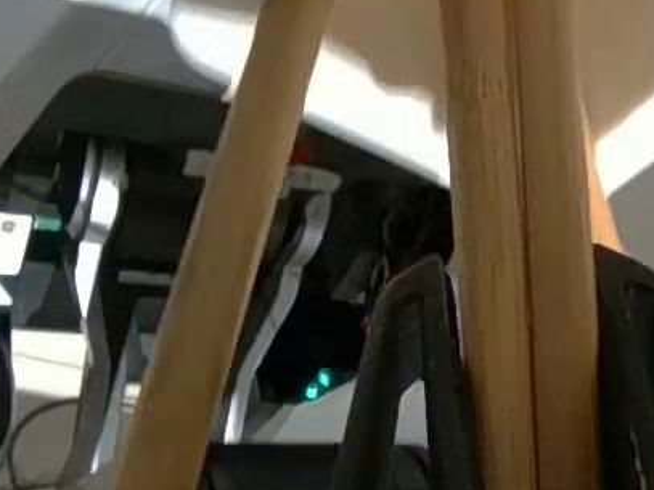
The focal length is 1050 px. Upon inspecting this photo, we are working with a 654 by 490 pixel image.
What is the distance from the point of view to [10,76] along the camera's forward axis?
552mm

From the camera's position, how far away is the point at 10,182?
660 mm

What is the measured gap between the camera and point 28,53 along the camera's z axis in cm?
54.3

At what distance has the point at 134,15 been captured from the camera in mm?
535

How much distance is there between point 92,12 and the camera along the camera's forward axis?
52.9cm

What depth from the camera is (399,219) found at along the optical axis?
0.777 meters

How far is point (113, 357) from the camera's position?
2.497ft
